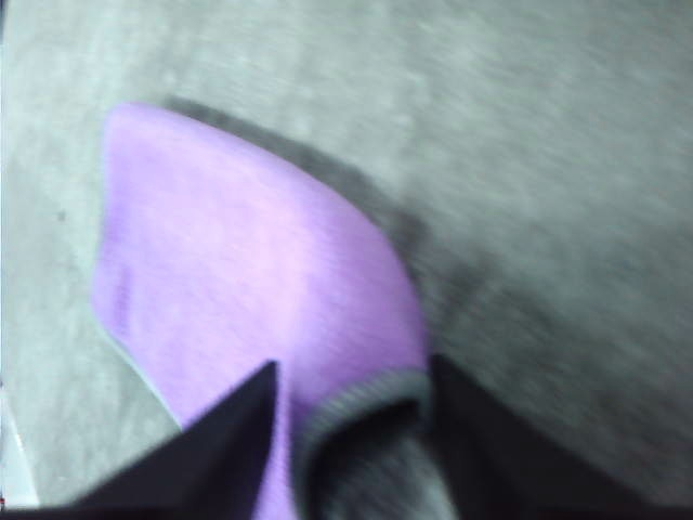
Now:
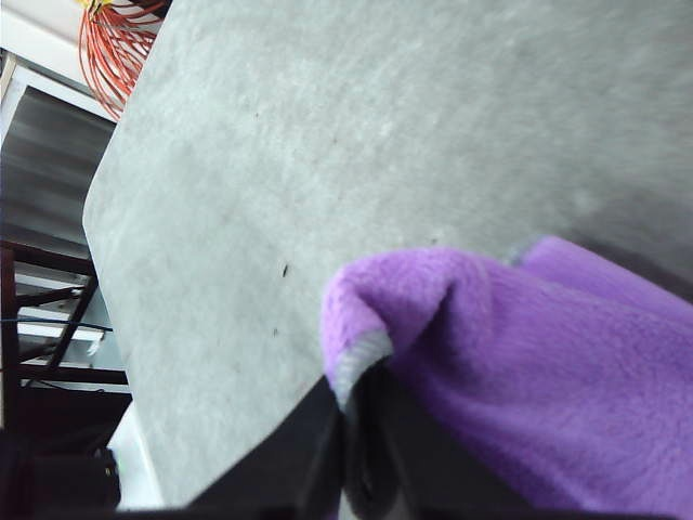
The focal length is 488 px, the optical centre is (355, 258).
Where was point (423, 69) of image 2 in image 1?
[95, 31]
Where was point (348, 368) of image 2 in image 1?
moved
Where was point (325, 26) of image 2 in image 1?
[56, 24]
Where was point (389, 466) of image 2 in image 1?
on the gripper
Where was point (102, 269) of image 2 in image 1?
out of view
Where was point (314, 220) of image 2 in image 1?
[59, 170]
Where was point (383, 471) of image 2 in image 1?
on the gripper
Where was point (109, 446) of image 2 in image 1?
out of view
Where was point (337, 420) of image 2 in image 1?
on the gripper
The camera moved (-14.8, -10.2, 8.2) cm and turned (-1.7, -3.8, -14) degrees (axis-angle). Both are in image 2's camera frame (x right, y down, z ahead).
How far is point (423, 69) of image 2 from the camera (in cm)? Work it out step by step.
Same point in image 1: (95, 31)
Lens distortion: small
Corrected for the turn = (95, 31) rotated by (1.7, 3.8, 14) degrees = (194, -32)
Parallax in x = 194 - 423 = -229 px
Pixels from centre = 194 - 355 = -161 px
Depth = (focal length * move right - pixels from centre * move ahead) / parallax = (488 * (-14.8) - (-161) * 8.2) / (-229) = (-7222.4 - (-1320.2)) / (-229) = -5902.2 / (-229) = 25.8 cm
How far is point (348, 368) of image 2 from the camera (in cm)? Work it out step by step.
Same point in image 1: it moved, so can't triangulate
Depth ~ 9.7 cm
